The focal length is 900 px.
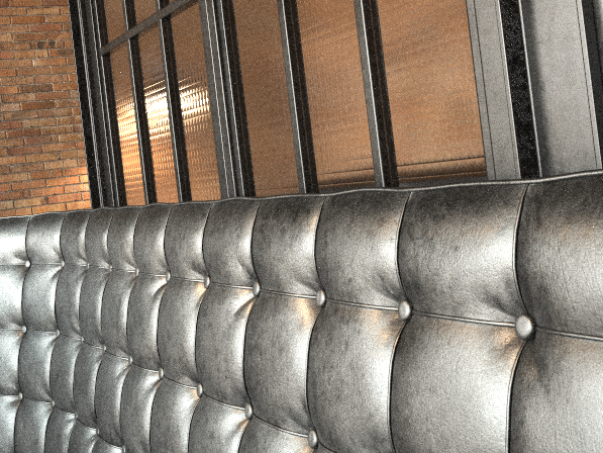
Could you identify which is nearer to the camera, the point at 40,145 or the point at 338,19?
the point at 338,19

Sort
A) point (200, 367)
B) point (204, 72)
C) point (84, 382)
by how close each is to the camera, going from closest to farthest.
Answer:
point (200, 367), point (84, 382), point (204, 72)

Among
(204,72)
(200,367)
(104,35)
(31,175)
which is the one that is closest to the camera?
(200,367)

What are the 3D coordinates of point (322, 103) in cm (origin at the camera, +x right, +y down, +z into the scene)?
(5, -27, 196)

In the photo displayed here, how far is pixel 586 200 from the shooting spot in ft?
2.52

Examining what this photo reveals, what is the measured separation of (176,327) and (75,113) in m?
6.22

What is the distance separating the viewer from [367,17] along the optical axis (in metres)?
1.75

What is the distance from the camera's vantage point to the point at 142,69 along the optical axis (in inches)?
115

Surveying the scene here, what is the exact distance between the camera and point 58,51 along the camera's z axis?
7324 mm

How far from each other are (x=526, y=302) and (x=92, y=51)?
2751 mm

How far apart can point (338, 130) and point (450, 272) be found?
41.3 inches

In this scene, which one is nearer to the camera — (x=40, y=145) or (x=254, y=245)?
(x=254, y=245)

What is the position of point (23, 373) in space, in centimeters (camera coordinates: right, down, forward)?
(-72, 38, 231)

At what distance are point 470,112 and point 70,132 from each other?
6.29m

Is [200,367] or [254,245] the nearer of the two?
[254,245]

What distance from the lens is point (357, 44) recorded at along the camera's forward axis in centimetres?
181

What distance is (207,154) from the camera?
2.54 m

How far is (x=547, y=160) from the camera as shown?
140 cm

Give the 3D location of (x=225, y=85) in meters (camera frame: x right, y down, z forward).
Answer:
(-0.20, -0.37, 2.33)

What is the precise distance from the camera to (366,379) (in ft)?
3.33

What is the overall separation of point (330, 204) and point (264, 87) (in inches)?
43.5

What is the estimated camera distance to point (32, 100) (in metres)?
7.23

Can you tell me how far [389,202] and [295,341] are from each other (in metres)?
0.25
